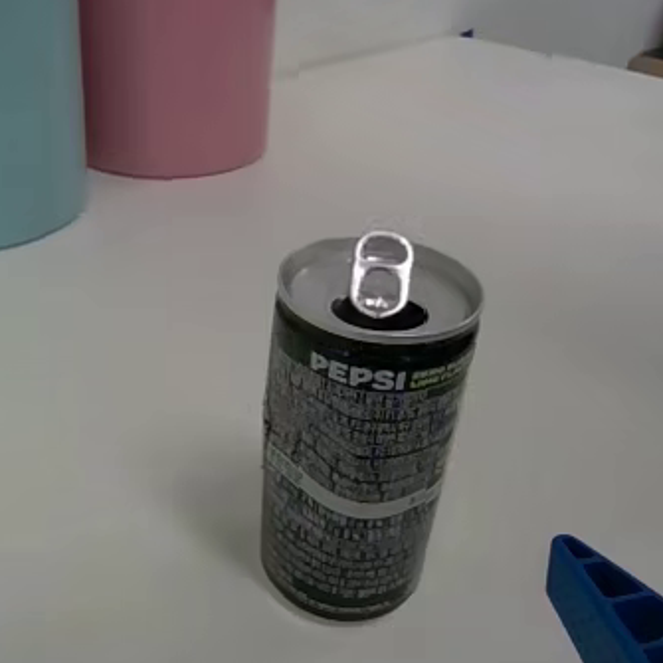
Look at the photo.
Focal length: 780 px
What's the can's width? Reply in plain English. Close to 0.051 m.
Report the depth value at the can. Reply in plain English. About 0.193 m.
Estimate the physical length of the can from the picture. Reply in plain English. Roughly 0.116 m.
